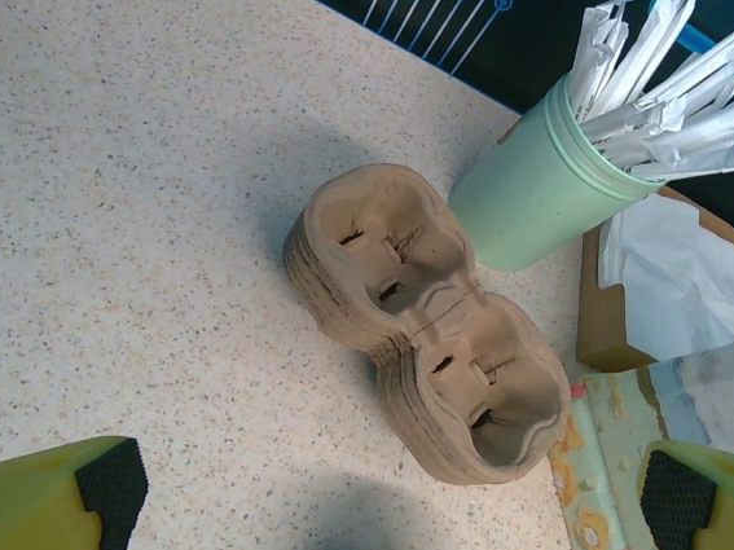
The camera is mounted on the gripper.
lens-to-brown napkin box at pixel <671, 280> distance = 489 mm
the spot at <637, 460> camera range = 328 mm
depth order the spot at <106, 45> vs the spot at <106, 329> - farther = The spot at <106, 45>
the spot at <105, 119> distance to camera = 374 mm
